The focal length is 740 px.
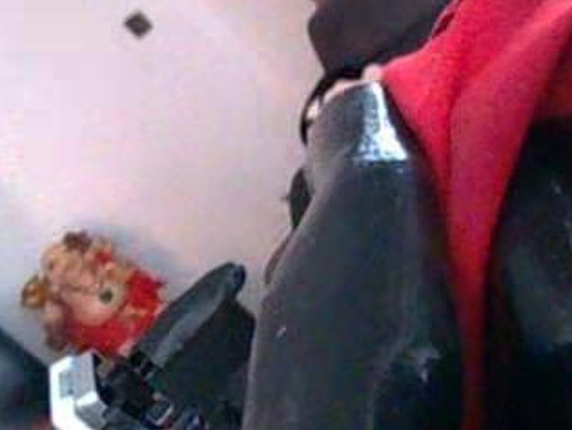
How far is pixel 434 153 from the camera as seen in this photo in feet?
0.22

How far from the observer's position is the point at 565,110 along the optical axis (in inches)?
2.59

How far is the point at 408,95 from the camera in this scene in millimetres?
74

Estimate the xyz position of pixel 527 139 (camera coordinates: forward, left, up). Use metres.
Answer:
(0.067, -0.023, 0.007)

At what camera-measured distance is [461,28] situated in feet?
0.23

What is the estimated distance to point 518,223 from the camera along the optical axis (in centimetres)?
5.9

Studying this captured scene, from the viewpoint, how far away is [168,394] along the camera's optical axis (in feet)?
1.30

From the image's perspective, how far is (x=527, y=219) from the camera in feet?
0.19

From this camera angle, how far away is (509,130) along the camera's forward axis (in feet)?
0.20

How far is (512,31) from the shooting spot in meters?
0.07
